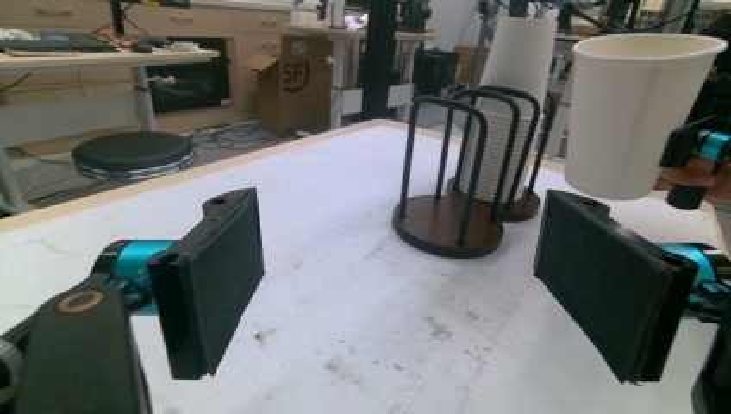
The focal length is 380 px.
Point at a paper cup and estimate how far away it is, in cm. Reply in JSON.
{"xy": [640, 73], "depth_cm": 19.9}
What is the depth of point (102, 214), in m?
0.350
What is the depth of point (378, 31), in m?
1.417
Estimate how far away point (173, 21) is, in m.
2.324
